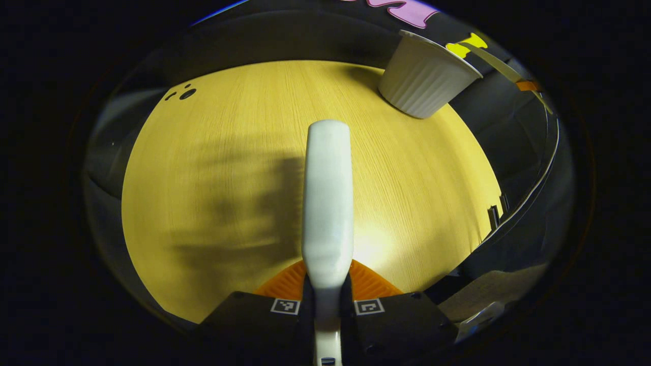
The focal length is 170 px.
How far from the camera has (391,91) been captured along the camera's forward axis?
0.289 meters

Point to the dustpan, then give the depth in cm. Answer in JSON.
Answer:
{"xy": [328, 203], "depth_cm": 10.6}

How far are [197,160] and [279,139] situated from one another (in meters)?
0.142

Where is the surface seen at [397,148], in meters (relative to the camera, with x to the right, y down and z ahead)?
(0.132, -0.077, 0.269)

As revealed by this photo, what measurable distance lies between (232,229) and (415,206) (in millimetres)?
282

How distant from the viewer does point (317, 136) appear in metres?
0.124

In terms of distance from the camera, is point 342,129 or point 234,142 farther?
point 234,142

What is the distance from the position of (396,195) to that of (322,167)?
174mm

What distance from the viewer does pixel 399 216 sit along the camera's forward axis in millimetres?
230

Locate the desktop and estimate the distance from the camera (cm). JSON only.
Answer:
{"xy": [213, 152], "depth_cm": 20.6}

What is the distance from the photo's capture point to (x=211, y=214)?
0.181 meters

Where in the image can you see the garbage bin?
[426, 76]

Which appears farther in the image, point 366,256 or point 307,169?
point 366,256

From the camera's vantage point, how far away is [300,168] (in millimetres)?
223

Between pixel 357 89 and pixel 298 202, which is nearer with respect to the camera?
pixel 298 202

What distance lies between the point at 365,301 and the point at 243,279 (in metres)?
0.176

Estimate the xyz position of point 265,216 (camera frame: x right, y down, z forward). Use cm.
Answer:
(-7.7, 4.4, 19.6)

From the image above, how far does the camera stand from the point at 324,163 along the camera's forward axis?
0.378ft

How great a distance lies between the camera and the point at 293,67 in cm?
30.9

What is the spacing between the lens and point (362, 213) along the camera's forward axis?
221 mm
